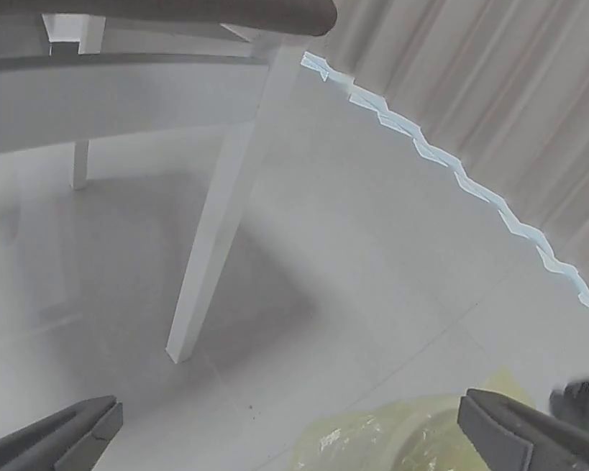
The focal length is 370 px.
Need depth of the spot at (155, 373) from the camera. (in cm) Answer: Somewhere near 44 cm.
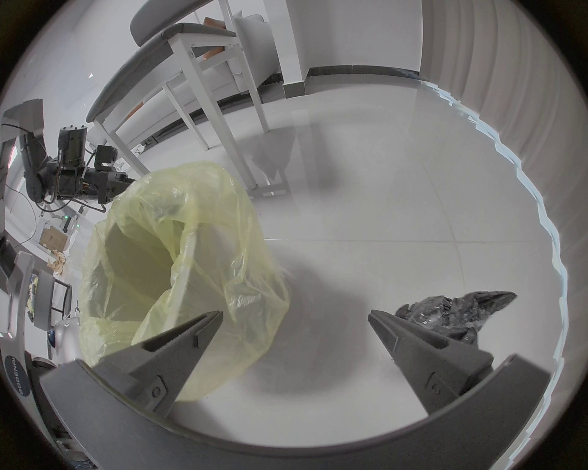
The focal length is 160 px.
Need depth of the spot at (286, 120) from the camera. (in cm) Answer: Somewhere near 66 cm.
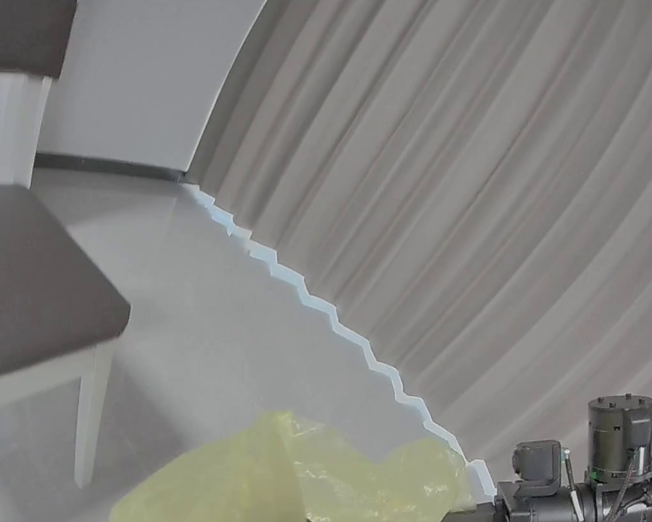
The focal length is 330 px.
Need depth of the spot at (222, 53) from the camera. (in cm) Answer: Somewhere near 179 cm.
